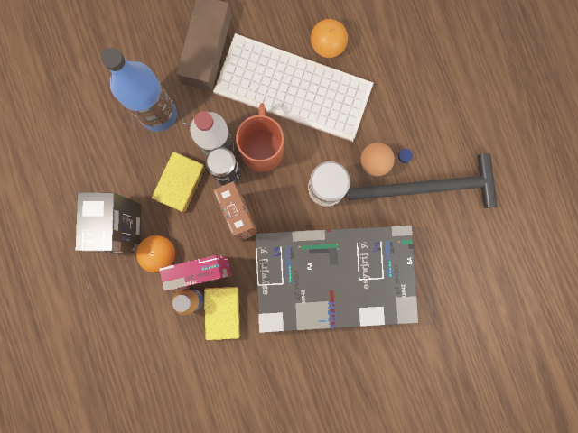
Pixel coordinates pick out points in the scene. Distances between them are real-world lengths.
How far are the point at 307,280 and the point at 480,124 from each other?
0.492 metres

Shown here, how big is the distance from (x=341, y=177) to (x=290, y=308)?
0.874 ft

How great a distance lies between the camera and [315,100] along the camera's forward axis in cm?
111.8

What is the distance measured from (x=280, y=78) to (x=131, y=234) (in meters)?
0.424

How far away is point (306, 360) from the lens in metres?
1.089

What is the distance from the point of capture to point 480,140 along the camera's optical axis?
3.712ft

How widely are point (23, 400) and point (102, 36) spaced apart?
0.731 meters

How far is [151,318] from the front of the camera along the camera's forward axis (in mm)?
1094

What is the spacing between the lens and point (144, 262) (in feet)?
3.425

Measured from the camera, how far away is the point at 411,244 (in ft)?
3.456

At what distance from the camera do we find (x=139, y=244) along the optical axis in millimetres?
1060

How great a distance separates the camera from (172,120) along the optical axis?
1.114m

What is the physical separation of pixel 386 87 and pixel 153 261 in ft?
1.918

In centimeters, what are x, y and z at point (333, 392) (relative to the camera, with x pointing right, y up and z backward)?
(8.9, -34.9, -108.4)

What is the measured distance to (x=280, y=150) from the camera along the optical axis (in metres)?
1.014

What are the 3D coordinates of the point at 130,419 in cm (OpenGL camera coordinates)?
(-30.4, -39.1, -107.7)

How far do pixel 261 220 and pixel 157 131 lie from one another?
10.84 inches

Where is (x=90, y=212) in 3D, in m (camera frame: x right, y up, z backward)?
(-0.328, 0.007, -0.933)
